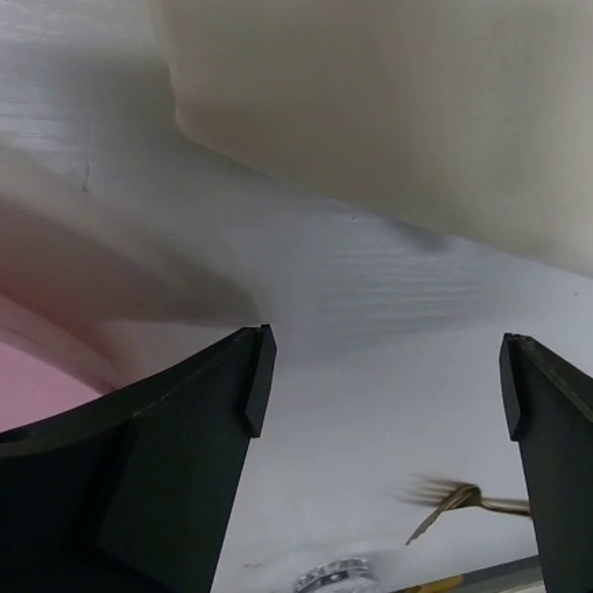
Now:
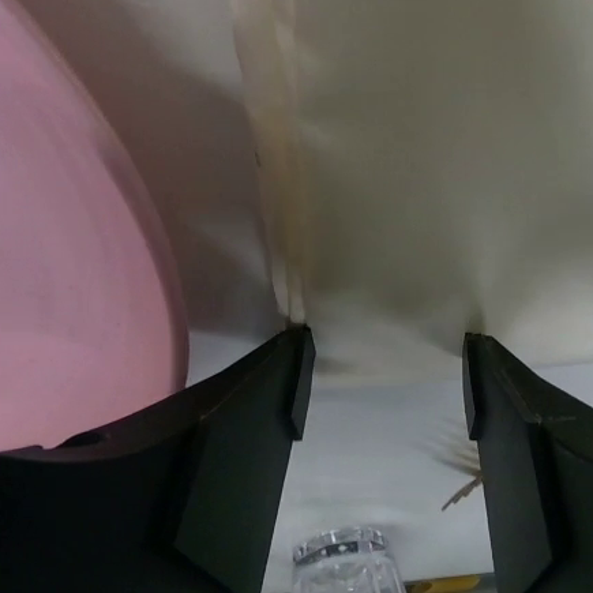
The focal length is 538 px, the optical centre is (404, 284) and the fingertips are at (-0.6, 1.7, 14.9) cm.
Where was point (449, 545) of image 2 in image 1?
[415, 565]
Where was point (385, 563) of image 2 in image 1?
[370, 585]
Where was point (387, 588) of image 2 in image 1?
out of view
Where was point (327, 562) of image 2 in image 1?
[323, 590]
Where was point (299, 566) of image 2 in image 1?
out of view
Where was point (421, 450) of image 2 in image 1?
[383, 493]
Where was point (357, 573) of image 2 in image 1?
out of view
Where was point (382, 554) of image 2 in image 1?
[367, 577]
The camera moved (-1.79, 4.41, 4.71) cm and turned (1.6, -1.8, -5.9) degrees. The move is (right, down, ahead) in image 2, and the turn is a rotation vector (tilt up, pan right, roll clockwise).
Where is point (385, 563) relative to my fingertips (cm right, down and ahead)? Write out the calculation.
Match in image 1: (370, 585)
Lens distortion: small
Without the rotation = (370, 585) rotated by (-1.6, 1.8, 5.9) degrees = (355, 600)
Shift in y = 600 - 563 = 37 px
Pixels from centre = 600 - 284 = 316 px
Depth = (focal length * move down - pixels from centre * move ahead) / shift = (538 * 4.41 - 316 * 4.71) / 37 = (2372.58 - 1488.36) / 37 = 884.22 / 37 = 23.9 cm
Right of the camera ≈ -0.9 cm
Down from the camera ≈ 12.6 cm
Offset = (right, down, depth) - fingertips = (-0.9, 12.6, 23.9) - (-0.6, 1.7, 14.9) = (-0.3, 10.9, 9.0) cm
Between the fingers? no
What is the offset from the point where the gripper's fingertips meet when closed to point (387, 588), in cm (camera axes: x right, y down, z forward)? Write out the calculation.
Match in image 1: out of view, so can't triangulate
Depth ≈ 23.3 cm
Right of the camera = (x - centre x) * depth / focal length = (387 - 404) * 23.3 / 538 = -0.7 cm
Down from the camera = (y - centre y) * depth / focal length = (588 - 284) * 23.3 / 538 = 13.2 cm
Offset = (right, down, depth) - fingertips = (-0.7, 13.2, 23.3) - (-0.6, 1.7, 14.9) = (-0.1, 11.5, 8.4) cm
Between the fingers? no
